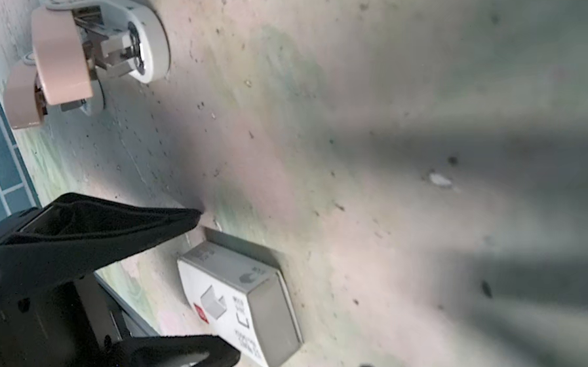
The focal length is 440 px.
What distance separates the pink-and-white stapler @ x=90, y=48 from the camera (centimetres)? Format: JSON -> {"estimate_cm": 14.8}
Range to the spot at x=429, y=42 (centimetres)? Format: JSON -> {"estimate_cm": 8.5}
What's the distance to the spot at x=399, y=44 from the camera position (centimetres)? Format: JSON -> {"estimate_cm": 9.0}
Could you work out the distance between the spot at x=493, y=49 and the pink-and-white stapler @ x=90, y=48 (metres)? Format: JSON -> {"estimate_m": 0.130}
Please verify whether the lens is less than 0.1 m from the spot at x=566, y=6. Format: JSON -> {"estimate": true}
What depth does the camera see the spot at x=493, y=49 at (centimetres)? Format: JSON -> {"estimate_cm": 7.8}
